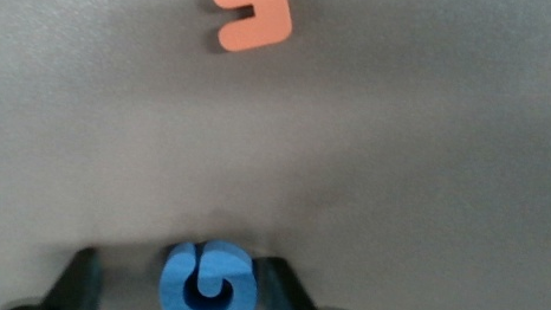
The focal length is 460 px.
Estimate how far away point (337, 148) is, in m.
0.14
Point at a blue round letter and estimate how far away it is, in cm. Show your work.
Pixel: (207, 290)
Endpoints: (157, 289), (257, 289)
Size in the image = 257 − 157 = 100 px
Actual size ≈ 3.1 cm
Depth = focal length × actual size / size in the image = 460 × 3.1 / 100 = 14.3 cm
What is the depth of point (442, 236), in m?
0.14
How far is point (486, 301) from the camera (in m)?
0.15
